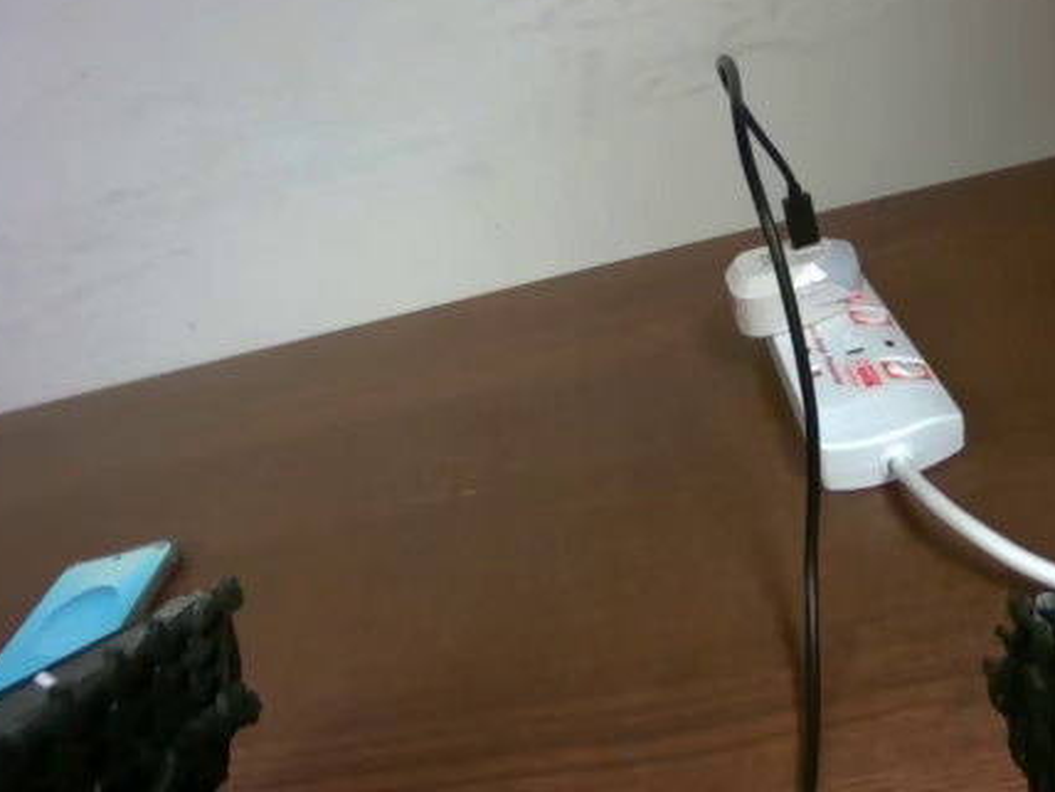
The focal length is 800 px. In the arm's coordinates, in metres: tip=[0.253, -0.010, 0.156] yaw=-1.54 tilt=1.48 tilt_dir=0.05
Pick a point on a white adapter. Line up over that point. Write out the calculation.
White adapter: pixel (888, 408)
Where the gripper would land: below the image
Error right in the image ≈ 0.081 m
Error up in the image ≈ 0.225 m
Image right, in the arm's axes = (cos(yaw), sin(yaw)) = (cos(-1.54), sin(-1.54)) = (0.031, -1.000)
Image up, in the arm's axes = (-sin(yaw), cos(yaw)) = (1.000, 0.031)
Move = error right · image right + error up · image up = 0.081 · (0.031, -1.000) + 0.225 · (1.000, 0.031) = (0.228, -0.074) m
Goal = tip + move = (0.253, -0.010) + (0.228, -0.074) = (0.481, -0.084) m
Length of the move = √(0.228² + (-0.074)²) = 0.240 m
Already lined up (within 0.02 m)? 0.240 ≥ 0.02, so no
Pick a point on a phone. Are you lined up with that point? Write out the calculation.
Phone: pixel (99, 595)
Where the gripper would land: below the image
Error right in the image ≈ -0.315 m
Error up in the image ≈ 0.220 m
Image right, in the arm's axes = (cos(yaw), sin(yaw)) = (cos(-1.54), sin(-1.54)) = (0.031, -1.000)
Image up, in the arm's axes = (-sin(yaw), cos(yaw)) = (1.000, 0.031)
Move = error right · image right + error up · image up = -0.315 · (0.031, -1.000) + 0.220 · (1.000, 0.031) = (0.210, 0.322) m
Goal = tip + move = (0.253, -0.010) + (0.210, 0.322) = (0.463, 0.312) m
Length of the move = √(0.210² + 0.322²) = 0.384 m
Lined up (within 0.02 m)? 0.384 ≥ 0.02, so no
